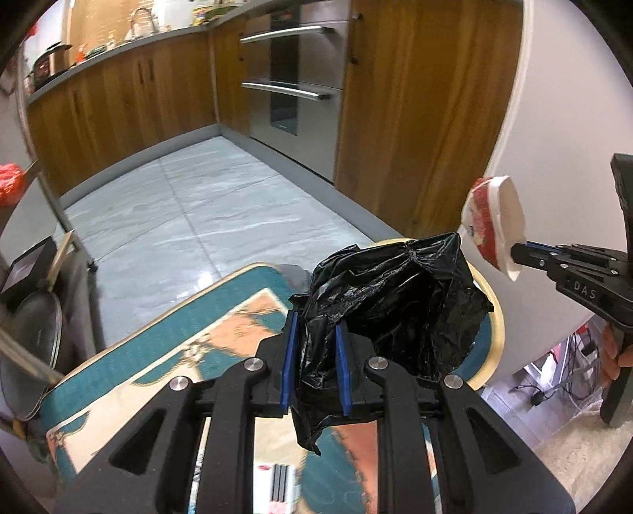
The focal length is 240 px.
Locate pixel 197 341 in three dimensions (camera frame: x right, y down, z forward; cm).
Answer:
(-15.0, 10.5, 27.8)

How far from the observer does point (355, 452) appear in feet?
0.649

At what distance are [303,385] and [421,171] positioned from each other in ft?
1.751

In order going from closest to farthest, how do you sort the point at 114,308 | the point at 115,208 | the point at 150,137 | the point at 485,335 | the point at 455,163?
the point at 485,335, the point at 455,163, the point at 114,308, the point at 115,208, the point at 150,137

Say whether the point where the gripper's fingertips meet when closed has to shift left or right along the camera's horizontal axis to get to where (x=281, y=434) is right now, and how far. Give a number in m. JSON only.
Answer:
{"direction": "left", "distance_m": 0.034}

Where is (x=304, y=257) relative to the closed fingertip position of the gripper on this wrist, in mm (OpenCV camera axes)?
(-24, -42, 570)

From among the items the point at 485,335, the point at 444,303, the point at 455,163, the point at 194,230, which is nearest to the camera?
the point at 444,303

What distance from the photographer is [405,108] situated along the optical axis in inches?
17.01

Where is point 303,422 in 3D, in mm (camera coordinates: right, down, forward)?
(-4, 72, 90)

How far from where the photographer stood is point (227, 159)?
113.2 centimetres

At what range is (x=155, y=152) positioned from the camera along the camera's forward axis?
1144mm

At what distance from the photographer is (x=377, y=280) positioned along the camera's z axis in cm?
11.6

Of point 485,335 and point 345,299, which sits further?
point 485,335

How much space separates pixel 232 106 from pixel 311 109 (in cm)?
67.1

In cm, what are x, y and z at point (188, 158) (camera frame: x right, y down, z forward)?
(-69.7, -56.7, 115.5)

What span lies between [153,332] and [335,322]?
0.299 m

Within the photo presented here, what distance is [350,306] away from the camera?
10.8cm

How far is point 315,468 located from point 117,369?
28.5 cm

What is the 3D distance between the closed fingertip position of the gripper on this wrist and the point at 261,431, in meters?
0.183

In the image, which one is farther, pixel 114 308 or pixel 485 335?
pixel 114 308

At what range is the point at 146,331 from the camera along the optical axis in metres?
0.274

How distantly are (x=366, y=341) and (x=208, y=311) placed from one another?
0.896 feet

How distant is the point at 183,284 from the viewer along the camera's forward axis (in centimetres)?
61.1

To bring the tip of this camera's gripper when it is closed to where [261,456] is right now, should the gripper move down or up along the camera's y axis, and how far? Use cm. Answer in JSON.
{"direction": "down", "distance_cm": 17.6}

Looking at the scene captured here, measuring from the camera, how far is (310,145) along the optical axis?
0.755 metres

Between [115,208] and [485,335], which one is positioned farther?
[115,208]

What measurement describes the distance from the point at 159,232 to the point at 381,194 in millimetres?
753
